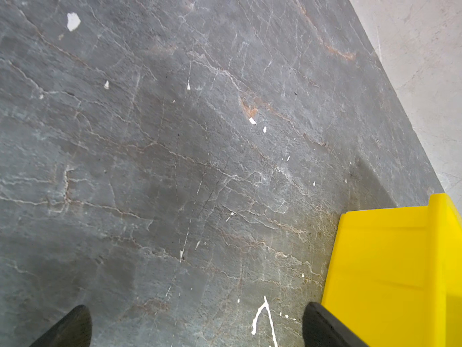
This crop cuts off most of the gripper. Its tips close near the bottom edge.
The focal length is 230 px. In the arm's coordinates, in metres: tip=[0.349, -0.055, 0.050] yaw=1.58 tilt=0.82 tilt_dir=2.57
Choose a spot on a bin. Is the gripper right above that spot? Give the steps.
Bin: pixel (400, 279)
Where the gripper would land: (159, 303)
Gap right in the picture ~ 0.159 m
Gap up in the picture ~ 0.006 m
Picture right, in the arm's axes = (cos(yaw), sin(yaw)) = (cos(1.58), sin(1.58)) = (-0.009, 1.000)
Picture up, in the arm's axes = (-sin(yaw), cos(yaw)) = (-1.000, -0.009)
Move = gap right * picture right + gap up * picture up = 0.159 * (-0.009, 1.000) + 0.006 * (-1.000, -0.009) = (-0.007, 0.159) m
New position = tip + move = (0.349, -0.055) + (-0.007, 0.159) = (0.342, 0.104) m
Distance to move = sqrt((-0.007)**2 + 0.159**2) = 0.159 m
Lined up (within 0.02 m)? 0.159 >= 0.02, so no
